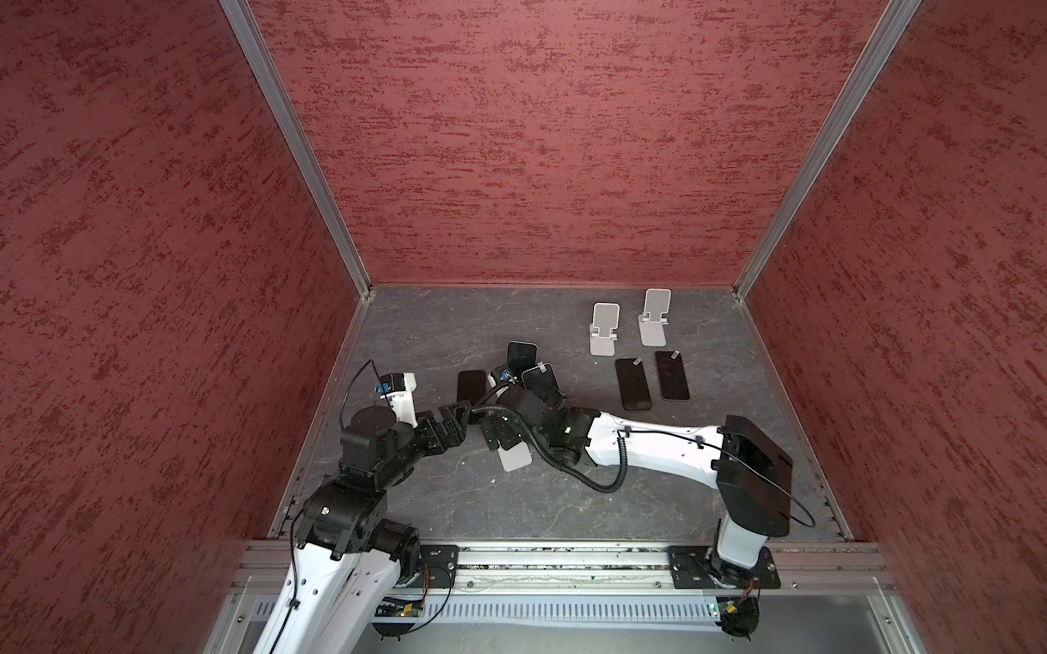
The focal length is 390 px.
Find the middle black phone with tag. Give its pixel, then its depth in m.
(635, 390), 1.003 m
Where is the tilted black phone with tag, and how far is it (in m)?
(540, 381), 0.869 m
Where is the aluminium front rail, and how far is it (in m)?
(483, 568), 0.766 m
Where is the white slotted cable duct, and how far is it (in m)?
(435, 610), 0.714 m
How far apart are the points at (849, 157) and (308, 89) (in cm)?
116.4
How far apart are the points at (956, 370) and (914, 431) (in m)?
0.137
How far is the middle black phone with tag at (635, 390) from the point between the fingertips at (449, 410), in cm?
49.6
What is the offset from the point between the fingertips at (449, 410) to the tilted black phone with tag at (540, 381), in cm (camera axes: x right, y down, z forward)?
16.8, -3.4, 14.2
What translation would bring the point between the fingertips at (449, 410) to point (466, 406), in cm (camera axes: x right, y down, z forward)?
3.7, -1.5, -3.4
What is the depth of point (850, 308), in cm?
84.4
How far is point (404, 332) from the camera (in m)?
1.128
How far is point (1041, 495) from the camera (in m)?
0.530
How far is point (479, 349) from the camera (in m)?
1.087
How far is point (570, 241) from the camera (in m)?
1.120
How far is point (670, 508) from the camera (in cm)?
83.1
